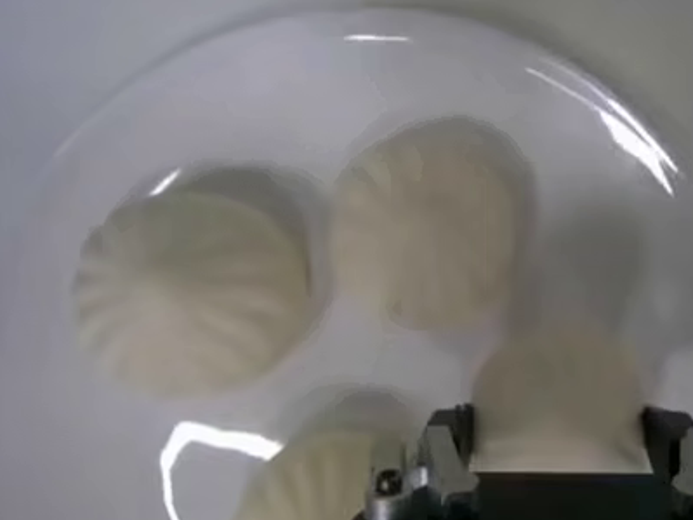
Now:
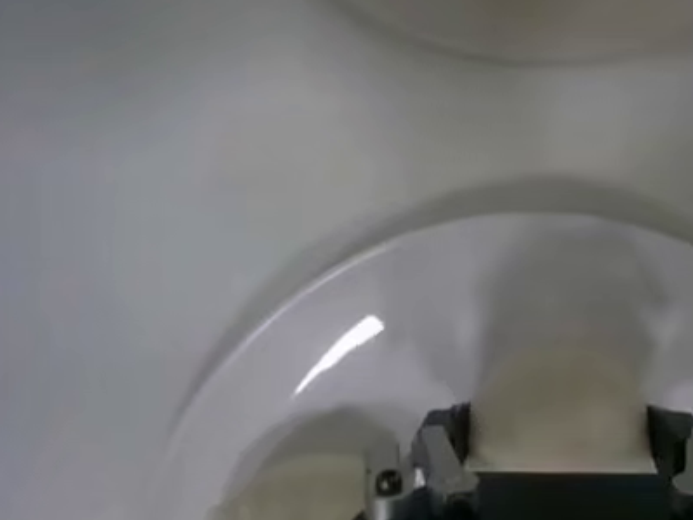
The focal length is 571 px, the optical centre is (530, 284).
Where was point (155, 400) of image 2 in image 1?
[53, 122]
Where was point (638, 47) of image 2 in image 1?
out of view
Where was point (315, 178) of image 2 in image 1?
out of view
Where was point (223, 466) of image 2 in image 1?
[117, 194]
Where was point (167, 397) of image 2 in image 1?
[67, 122]
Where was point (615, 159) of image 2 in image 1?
[563, 11]
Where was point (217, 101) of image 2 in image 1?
out of view
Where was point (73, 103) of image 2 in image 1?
out of view
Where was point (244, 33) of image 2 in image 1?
out of view
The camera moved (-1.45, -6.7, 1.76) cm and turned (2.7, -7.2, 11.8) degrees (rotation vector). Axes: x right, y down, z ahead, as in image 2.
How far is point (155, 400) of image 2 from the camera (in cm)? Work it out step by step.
Match in image 1: (53, 122)
Lens distortion: small
With the camera's turn undone = (53, 122) rotated by (-2.7, 7.2, -11.8) degrees = (149, 247)
Shift in y = 247 - 400 = -153 px
Pixels from centre = 247 - 284 = -37 px
Depth = (focal length * move down - pixels from centre * move ahead) / shift = (571 * (-6.7) - (-37) * 1.76) / (-153) = (-3825.7 - (-65.12)) / (-153) = -3760.58 / (-153) = 24.6 cm
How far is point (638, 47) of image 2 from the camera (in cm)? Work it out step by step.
Match in image 1: out of view, so can't triangulate
Estimated depth ≈ 27.2 cm
